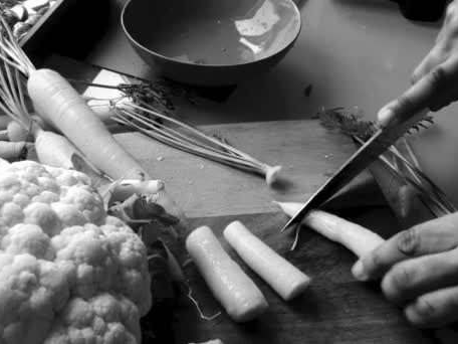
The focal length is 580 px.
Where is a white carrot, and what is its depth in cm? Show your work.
Location: (79, 124)
Edge pixels: (29, 71), (134, 178)
Apparent size = sqrt((134 - 29)^2 + (178 - 71)^2) = 150 px
Physical size: about 15.0 cm
Depth = focal length * physical size / apparent size = 580 * 15.0 / 150 = 58.0 cm
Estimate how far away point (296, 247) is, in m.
0.512
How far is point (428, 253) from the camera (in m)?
0.452
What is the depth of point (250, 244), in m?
0.494
